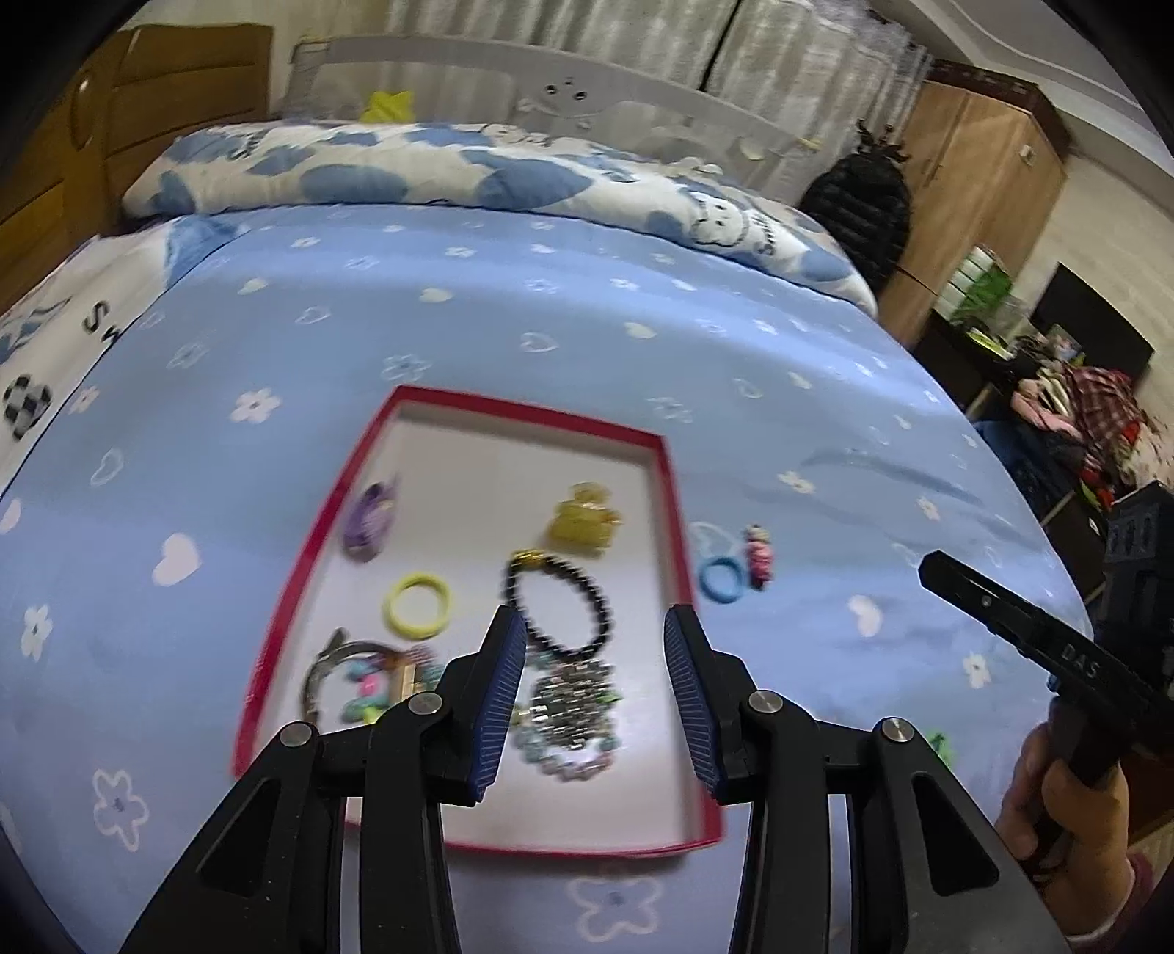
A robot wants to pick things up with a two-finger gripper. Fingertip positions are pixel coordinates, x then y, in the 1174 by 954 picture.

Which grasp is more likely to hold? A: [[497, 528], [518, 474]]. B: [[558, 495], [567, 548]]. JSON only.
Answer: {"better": "B", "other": "misses"}

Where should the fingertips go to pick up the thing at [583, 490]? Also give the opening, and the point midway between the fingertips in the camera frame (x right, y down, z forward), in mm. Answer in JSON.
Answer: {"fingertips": [[529, 518], [632, 538]], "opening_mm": 68, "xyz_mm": [-8, 16, 286]}

